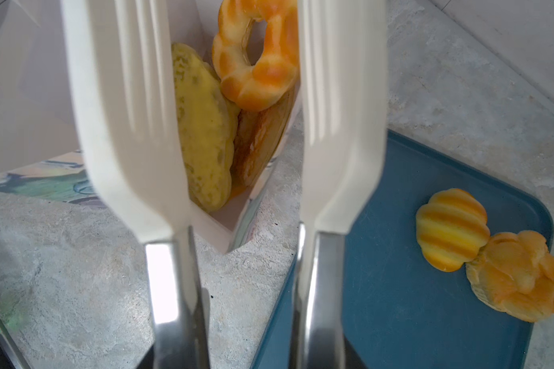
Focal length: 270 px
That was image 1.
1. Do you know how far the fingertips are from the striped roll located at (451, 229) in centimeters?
30.5 centimeters
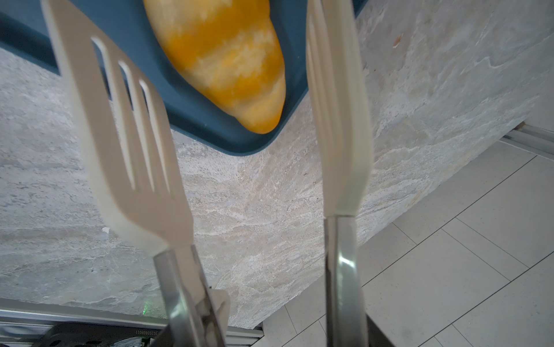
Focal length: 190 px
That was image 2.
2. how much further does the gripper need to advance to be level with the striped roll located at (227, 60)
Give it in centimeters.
5.3 centimeters
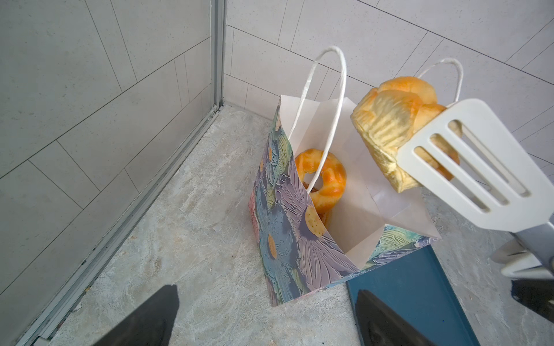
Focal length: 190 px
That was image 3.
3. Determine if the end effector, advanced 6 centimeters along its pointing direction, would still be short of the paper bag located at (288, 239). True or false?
true
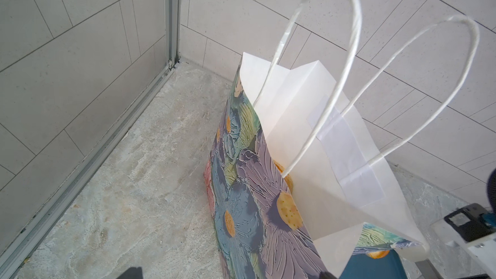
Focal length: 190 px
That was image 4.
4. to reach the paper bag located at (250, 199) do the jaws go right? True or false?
true
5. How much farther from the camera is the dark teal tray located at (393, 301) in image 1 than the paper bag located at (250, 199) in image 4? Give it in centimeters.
11.9 centimeters
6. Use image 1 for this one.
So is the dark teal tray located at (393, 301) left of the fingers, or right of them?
right
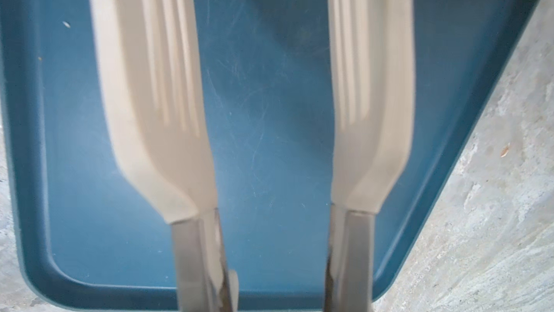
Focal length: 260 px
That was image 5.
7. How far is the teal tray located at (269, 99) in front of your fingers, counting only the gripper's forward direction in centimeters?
8.7 centimeters
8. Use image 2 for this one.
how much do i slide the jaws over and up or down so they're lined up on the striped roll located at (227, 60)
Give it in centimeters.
left by 1.8 centimeters, up by 9.7 centimeters
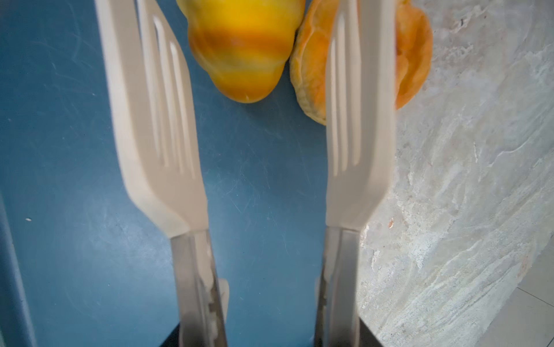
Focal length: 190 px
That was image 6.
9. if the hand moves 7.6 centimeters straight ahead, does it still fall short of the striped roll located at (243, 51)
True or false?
false
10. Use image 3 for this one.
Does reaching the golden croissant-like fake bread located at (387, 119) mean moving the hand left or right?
right
